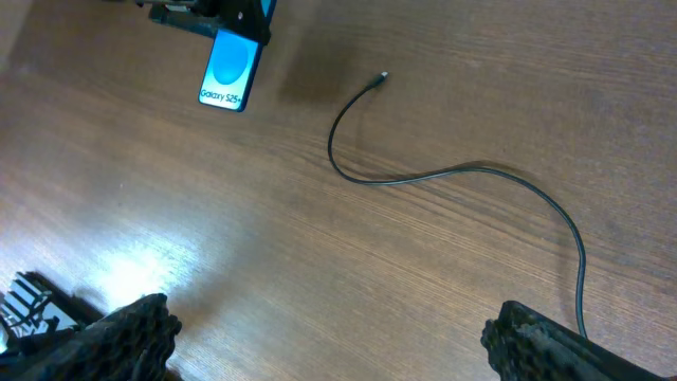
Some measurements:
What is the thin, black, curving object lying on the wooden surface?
It is a black cable with a small metal plug at its end.
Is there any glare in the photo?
Yes, a bright white reflection shines off the surface in the lower left.
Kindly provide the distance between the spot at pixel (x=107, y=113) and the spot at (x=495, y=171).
Approximately 61.2 centimetres
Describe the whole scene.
A brown wood-grain surface fills most of the view, with a black cable curving across its right side. A blue-screened phone sits in a black holder near the top left. Dark, textured gripper fingers reach in from the bottom corners, and part of a black and white patterned object shows at the left edge.
